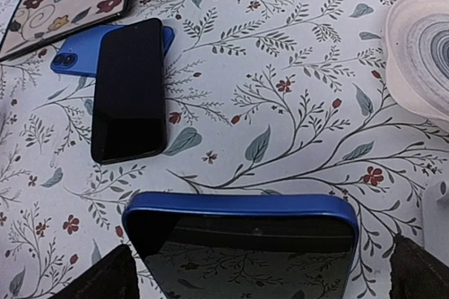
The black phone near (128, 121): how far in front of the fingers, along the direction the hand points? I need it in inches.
6.0 inches

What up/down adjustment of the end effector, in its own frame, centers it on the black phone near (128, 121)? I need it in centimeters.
down by 2.7 centimeters

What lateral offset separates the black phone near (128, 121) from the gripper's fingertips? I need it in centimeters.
left by 11.2 centimeters

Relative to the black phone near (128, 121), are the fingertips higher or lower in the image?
lower

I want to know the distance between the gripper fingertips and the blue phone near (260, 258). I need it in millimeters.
12 millimeters

